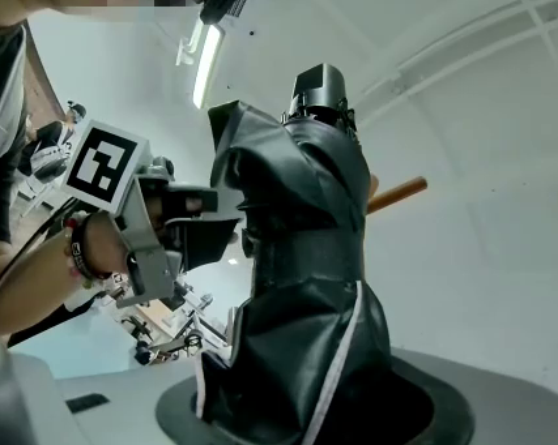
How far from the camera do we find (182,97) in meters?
3.15

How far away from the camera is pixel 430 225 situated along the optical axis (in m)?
2.06

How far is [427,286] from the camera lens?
8.555 feet

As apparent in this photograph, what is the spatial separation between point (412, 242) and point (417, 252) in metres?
0.22

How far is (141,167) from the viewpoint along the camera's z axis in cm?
17.4

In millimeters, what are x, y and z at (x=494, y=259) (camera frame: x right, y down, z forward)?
(2670, 393, 1570)

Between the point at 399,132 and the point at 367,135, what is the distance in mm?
349

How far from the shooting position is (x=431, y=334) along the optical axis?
298.8 cm

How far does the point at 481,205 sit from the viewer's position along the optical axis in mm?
1449

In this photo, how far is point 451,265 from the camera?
2115 mm

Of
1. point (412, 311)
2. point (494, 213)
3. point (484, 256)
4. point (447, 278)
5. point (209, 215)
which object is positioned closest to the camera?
point (209, 215)

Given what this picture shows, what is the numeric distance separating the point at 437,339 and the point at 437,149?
4.02m

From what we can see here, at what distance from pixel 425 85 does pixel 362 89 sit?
0.56 metres

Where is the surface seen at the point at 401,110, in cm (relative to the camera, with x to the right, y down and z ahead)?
(112.1, -111.2, 154.8)

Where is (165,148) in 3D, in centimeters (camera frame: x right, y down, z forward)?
(-214.6, -140.8, 348.7)

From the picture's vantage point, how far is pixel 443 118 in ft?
4.32

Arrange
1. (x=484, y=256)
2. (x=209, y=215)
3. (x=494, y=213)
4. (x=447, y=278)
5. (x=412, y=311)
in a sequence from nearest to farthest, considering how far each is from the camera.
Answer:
(x=209, y=215)
(x=494, y=213)
(x=484, y=256)
(x=447, y=278)
(x=412, y=311)

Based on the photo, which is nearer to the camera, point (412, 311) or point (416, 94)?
point (416, 94)

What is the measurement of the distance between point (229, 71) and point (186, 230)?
3051mm

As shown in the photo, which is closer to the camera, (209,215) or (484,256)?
(209,215)

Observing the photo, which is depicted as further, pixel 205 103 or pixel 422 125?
pixel 205 103

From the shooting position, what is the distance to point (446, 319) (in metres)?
2.60

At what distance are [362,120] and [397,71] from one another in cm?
60.0
